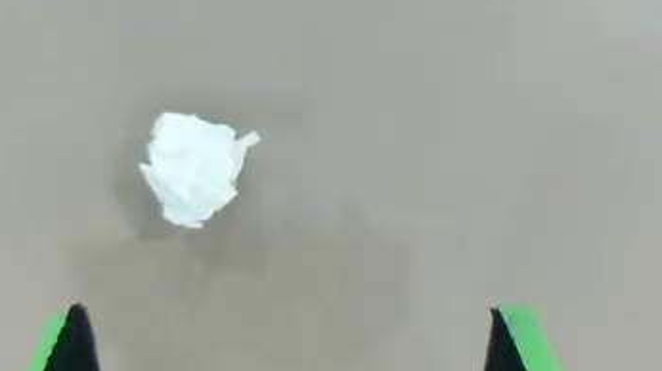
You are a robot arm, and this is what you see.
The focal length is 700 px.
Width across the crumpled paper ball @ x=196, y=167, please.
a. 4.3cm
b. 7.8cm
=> a
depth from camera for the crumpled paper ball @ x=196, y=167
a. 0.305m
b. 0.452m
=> a
